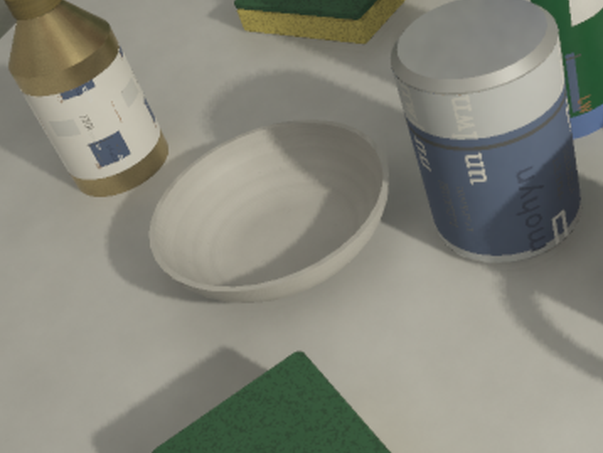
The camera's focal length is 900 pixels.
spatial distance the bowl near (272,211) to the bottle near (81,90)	13.1 cm
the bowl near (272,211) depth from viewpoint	50.9 cm
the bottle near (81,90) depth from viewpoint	52.3 cm
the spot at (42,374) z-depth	47.4 cm
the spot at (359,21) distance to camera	60.6 cm
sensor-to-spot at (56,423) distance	44.7 cm
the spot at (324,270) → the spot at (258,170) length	11.5 cm
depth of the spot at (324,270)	42.5 cm
